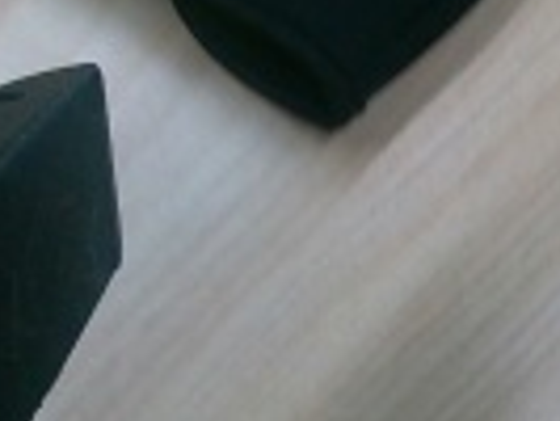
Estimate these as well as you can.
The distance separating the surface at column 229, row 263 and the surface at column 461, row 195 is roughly 4.3 centimetres.
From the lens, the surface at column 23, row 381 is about 8.7 centimetres away.
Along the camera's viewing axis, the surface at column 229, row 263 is 16.2 centimetres out.
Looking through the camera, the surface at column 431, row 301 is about 15.8 centimetres away.
